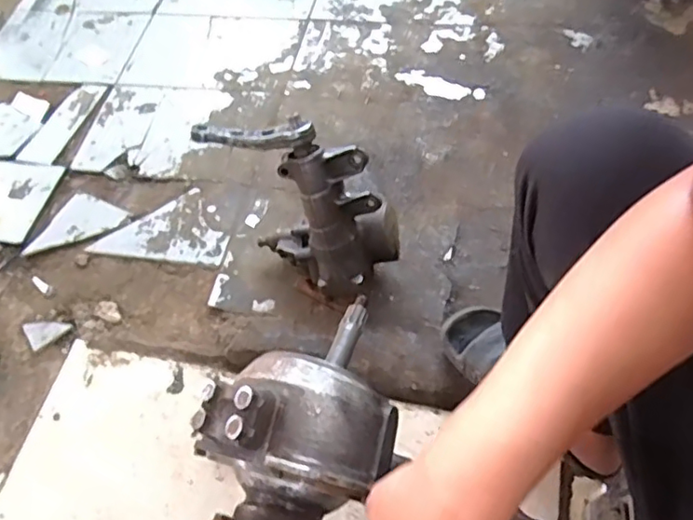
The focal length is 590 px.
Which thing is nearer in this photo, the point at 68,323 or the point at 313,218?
the point at 313,218

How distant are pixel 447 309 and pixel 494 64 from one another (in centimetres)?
58.3

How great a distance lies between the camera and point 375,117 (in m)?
1.18

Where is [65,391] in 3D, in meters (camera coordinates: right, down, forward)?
(-0.447, 0.210, 0.943)

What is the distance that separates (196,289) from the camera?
1.02 meters

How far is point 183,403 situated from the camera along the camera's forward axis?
925mm

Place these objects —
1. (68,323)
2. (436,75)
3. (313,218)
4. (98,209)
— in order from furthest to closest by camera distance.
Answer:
(436,75), (98,209), (68,323), (313,218)

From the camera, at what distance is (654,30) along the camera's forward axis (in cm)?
124.5

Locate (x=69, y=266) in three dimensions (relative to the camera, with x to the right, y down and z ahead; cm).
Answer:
(-49.4, 1.2, 105.7)

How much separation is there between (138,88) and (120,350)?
1.954ft

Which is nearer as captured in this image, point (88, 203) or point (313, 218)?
point (313, 218)

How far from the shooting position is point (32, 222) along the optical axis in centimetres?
110.8

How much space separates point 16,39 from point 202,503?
1.14 m

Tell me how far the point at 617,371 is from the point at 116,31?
135.7cm

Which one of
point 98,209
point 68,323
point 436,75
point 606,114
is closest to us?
point 606,114

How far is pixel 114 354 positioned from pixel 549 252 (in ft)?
2.43

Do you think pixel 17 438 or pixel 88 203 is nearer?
pixel 17 438

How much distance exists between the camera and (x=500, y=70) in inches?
48.49

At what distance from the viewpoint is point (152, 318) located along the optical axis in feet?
3.33

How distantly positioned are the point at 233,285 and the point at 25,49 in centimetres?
81.4

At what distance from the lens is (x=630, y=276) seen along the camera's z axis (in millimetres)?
347

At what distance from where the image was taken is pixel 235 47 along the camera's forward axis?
1.31 meters

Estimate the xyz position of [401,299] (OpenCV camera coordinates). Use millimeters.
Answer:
(91, 65, 976)
